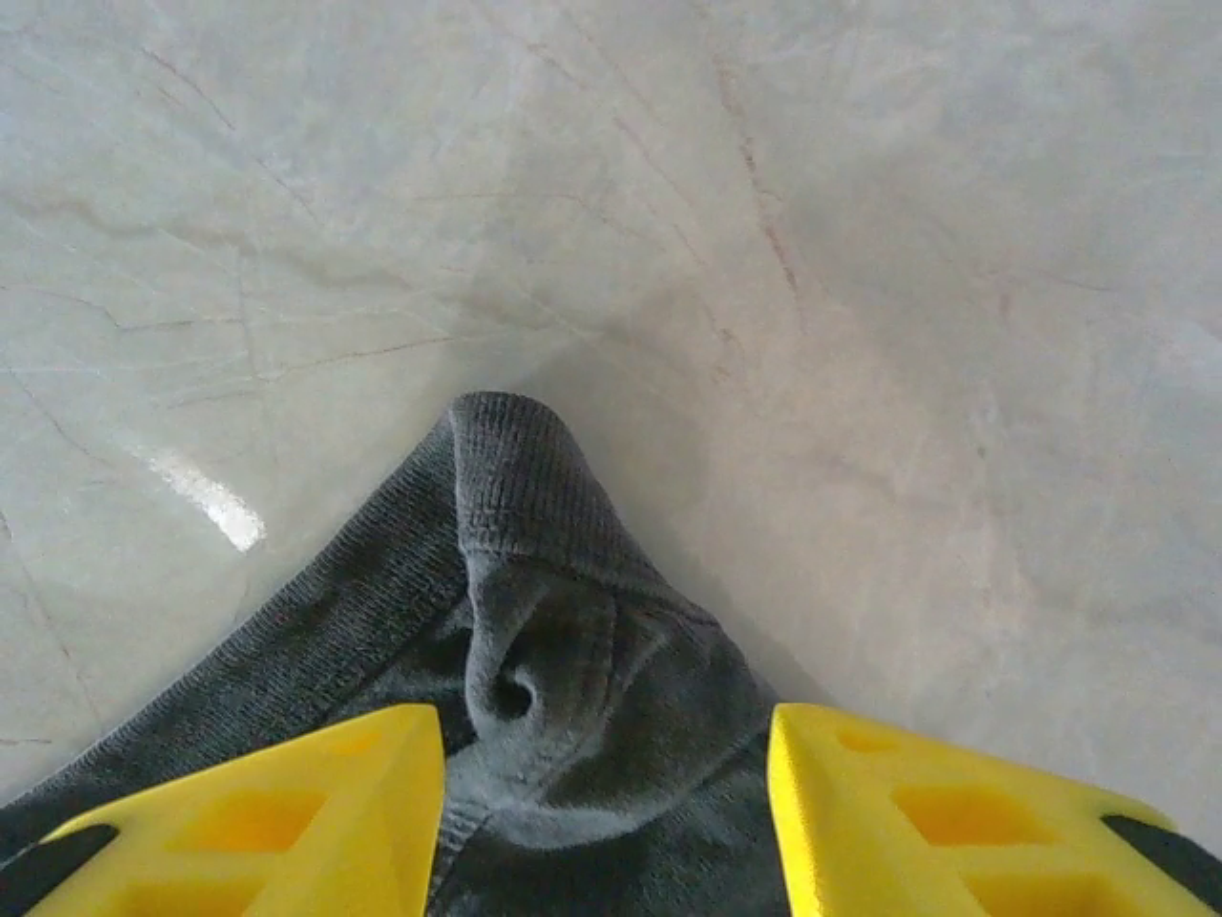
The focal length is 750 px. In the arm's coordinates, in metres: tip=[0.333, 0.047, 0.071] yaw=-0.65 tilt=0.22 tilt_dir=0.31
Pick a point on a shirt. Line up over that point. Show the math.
Shirt: pixel (554, 631)
Where the gripper would land: (581, 633)
Gap right in the image ≈ -0.005 m
Gap up in the image ≈ 0.001 m
Image right, in the arm's axes = (cos(yaw), sin(yaw)) = (cos(-0.65), sin(-0.65)) = (0.796, -0.605)
Image up, in the arm's axes = (-sin(yaw), cos(yaw)) = (0.605, 0.796)
Move = gap right * image right + gap up * image up = -0.005 * (0.796, -0.605) + 0.001 * (0.605, 0.796) = (-0.003, 0.004) m
New position = tip + move = (0.333, 0.047) + (-0.003, 0.004) = (0.330, 0.051) m
Distance to move = sqrt((-0.003)^2 + 0.004^2) = 0.005 m
Already lined up (within 0.02 m)? 0.005 < 0.02, so yes
